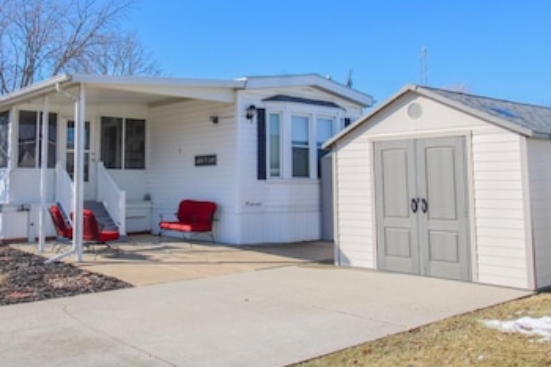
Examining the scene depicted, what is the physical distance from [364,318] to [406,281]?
237cm

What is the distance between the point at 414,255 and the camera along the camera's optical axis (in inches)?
345

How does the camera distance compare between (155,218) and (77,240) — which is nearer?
(77,240)

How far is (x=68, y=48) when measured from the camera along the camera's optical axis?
25.3 m

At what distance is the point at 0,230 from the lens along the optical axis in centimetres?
1181

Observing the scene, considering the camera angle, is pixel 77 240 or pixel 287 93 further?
pixel 287 93

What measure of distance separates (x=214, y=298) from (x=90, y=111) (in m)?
7.99

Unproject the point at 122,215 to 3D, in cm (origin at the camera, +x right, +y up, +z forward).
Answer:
(-332, -68, 1191)

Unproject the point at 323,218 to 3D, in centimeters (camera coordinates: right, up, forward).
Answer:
(109, -80, 1383)

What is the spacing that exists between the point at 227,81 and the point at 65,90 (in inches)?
136

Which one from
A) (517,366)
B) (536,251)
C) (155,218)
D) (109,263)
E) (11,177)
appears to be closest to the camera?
(517,366)

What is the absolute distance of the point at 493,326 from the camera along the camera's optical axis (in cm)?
593

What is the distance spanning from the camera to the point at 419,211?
28.4 feet

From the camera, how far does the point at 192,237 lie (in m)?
12.7

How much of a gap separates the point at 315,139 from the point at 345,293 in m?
6.73

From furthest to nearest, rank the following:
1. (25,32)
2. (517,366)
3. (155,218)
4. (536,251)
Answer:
(25,32) → (155,218) → (536,251) → (517,366)

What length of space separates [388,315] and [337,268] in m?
3.13

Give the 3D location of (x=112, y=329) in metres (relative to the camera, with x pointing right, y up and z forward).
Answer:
(-1.58, -1.41, 5.40)

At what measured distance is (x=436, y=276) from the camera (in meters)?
8.54

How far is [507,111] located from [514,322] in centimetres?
370

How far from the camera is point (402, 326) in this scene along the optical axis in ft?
19.2

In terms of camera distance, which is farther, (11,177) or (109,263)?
(11,177)

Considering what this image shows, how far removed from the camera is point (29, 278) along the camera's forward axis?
8.01 meters
